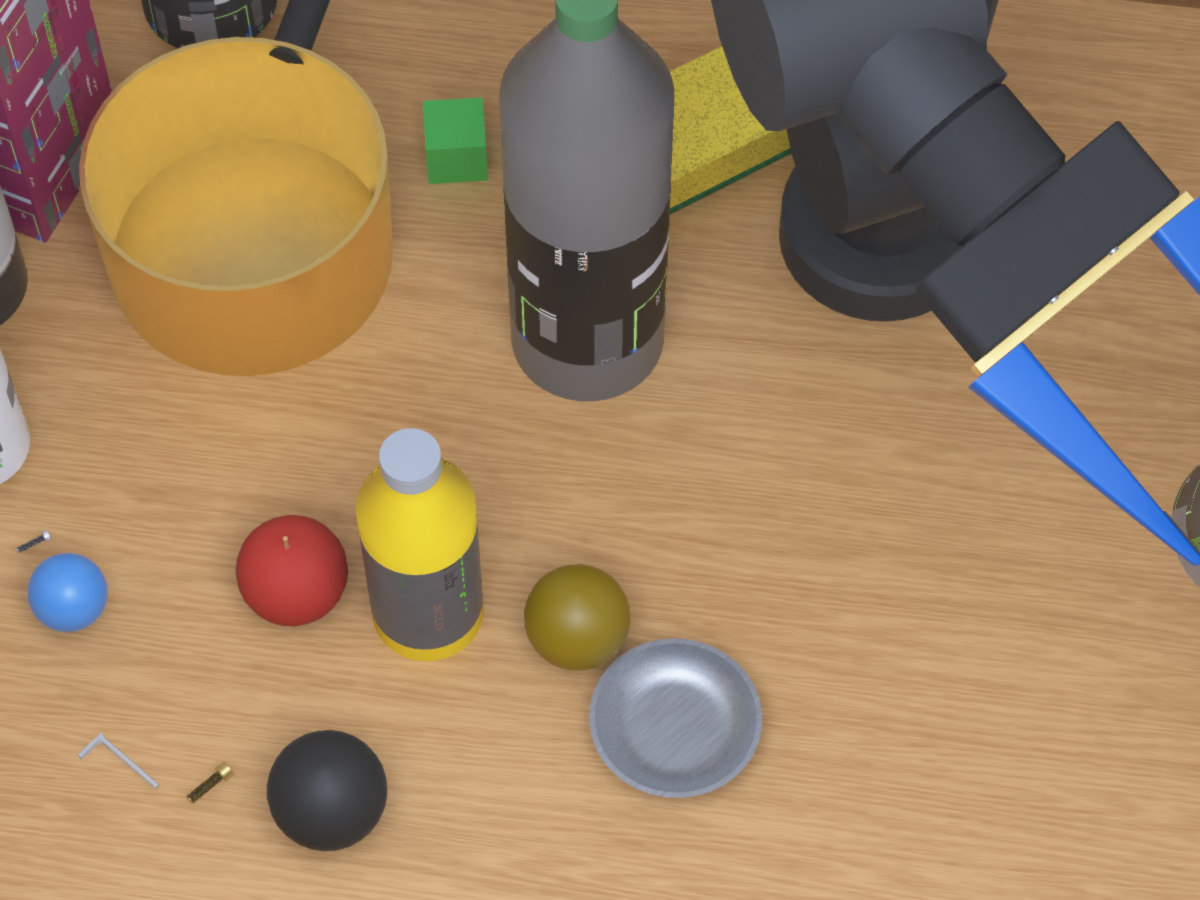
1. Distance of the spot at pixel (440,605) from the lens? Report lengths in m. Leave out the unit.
1.5
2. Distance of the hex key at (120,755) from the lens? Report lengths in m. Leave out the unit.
1.5
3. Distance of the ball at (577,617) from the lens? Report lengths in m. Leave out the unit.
1.5
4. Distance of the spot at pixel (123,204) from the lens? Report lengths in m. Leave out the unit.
1.6
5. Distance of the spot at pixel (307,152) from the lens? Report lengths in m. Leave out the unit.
1.7
